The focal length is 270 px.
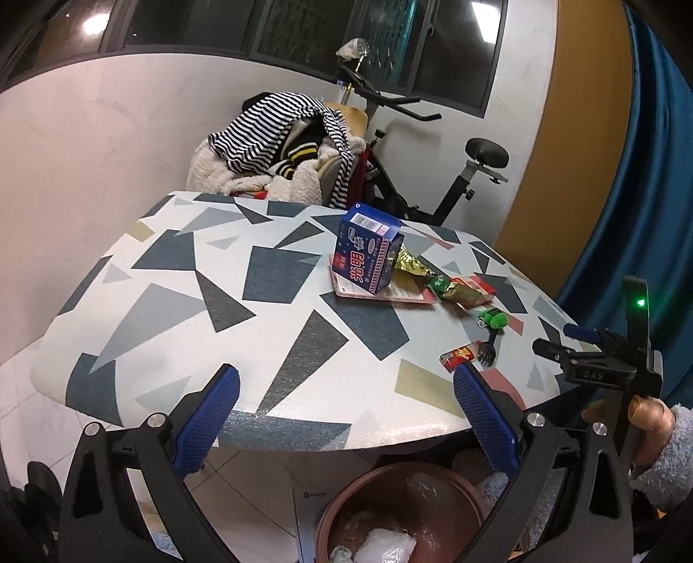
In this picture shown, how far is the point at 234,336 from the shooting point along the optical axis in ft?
0.884

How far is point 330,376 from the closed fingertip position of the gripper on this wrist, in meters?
0.138

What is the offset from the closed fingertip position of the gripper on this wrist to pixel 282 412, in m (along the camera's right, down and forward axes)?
(-0.054, 0.075, 0.082)

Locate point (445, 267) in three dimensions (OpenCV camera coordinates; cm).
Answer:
(21.1, -4.2, 52.8)

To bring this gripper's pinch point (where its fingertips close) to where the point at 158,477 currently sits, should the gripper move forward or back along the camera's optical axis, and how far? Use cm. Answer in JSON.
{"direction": "back", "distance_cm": 8.9}

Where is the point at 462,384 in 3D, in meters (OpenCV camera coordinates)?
(0.052, 0.042, 0.104)

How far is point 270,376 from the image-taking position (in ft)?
0.788

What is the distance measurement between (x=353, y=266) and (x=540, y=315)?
0.423m

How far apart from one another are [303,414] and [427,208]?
4.684 ft

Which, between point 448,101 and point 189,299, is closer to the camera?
point 189,299

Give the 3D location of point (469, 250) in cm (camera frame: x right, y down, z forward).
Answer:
(33.4, -9.9, 65.5)

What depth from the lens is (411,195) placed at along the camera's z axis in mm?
1449

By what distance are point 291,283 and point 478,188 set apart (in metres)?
1.274

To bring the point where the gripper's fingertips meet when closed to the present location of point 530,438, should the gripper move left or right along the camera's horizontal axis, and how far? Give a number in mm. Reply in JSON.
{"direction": "right", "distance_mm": 58}

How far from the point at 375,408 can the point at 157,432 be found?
21.2 cm

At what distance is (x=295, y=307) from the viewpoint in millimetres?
331

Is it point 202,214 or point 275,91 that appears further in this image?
point 275,91

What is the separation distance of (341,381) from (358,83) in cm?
130.9

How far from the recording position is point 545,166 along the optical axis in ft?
1.910

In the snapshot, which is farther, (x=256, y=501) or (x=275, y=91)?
(x=275, y=91)

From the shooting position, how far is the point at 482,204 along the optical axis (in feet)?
4.068

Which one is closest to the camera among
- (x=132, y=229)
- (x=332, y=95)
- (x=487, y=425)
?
(x=487, y=425)

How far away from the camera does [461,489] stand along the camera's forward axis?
0.298 m

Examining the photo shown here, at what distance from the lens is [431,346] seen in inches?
12.71

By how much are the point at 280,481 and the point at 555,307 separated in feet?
2.653

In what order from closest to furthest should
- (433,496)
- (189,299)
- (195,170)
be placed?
(189,299)
(433,496)
(195,170)

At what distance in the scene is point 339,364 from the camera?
27.3 centimetres
